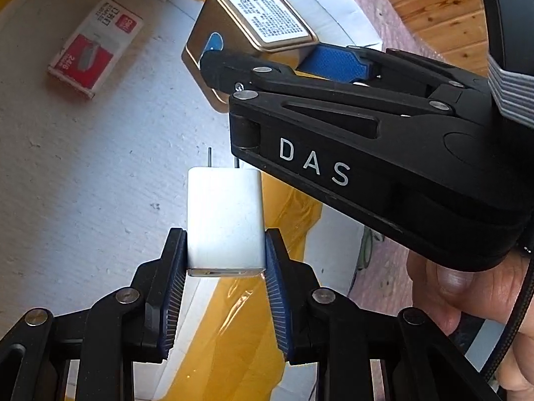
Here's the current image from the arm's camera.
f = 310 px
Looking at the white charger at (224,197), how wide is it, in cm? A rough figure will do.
3 centimetres.

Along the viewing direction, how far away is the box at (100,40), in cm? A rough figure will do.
18 centimetres.

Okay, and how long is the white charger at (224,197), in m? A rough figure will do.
0.04 metres.

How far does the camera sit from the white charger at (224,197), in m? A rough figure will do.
0.12 metres.

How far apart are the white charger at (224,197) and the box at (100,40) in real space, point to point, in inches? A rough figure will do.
5 inches.

